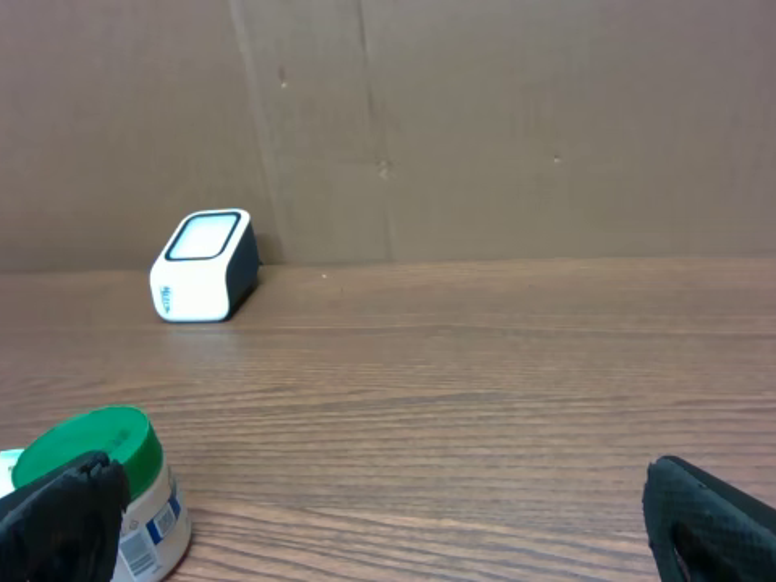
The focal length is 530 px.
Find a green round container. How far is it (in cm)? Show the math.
Pixel: (110, 429)
Endpoints: (35, 442), (162, 457)
Apparent size = sqrt((162 - 35)^2 + (457 - 442)^2) = 128 px
Physical size ≈ 6.7 cm
Distance = focal length * physical size / apparent size = 530 * 6.7 / 128 = 27.7 cm
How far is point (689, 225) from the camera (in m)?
0.565
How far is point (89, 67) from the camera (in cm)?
63.4
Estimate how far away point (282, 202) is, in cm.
65.8
